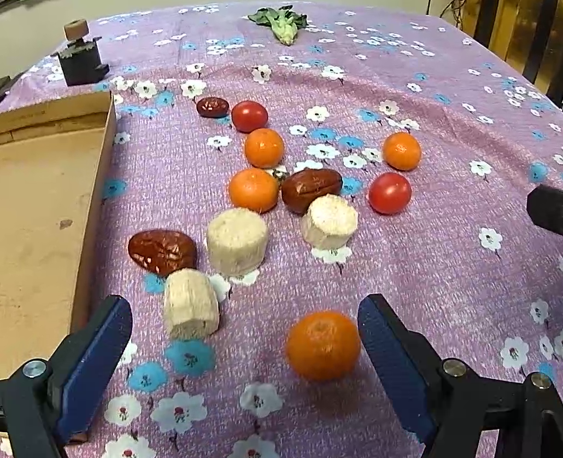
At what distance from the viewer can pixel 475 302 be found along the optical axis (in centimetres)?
19.3

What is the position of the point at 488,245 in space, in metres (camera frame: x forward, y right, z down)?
(0.226, 0.161, 0.015)

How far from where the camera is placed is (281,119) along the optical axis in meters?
0.32

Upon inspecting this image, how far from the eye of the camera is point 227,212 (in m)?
0.19

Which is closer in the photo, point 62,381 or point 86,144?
point 62,381

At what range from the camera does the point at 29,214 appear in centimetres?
21.3

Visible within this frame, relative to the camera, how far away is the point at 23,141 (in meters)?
0.27

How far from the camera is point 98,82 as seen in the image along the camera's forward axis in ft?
1.22

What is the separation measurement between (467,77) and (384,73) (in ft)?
0.54

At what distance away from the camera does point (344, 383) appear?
15.9 cm

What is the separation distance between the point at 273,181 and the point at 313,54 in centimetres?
30.3

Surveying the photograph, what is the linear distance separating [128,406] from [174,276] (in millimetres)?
75

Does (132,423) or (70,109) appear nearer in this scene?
(132,423)

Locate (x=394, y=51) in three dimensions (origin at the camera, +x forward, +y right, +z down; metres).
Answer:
(0.476, 0.193, -0.284)

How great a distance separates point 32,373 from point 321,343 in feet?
0.39

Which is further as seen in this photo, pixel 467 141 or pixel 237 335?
pixel 467 141

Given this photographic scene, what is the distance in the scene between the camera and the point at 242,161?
0.27 metres

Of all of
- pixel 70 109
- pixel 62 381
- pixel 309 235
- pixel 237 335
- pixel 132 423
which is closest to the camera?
pixel 62 381

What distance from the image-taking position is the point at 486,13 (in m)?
1.10

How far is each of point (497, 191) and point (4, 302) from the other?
0.40m

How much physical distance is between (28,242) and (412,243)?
27.7cm

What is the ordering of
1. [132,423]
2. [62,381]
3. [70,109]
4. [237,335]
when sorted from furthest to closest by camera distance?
[70,109] > [237,335] > [132,423] > [62,381]

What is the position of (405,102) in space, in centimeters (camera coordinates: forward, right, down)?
(32.2, 13.4, -13.0)
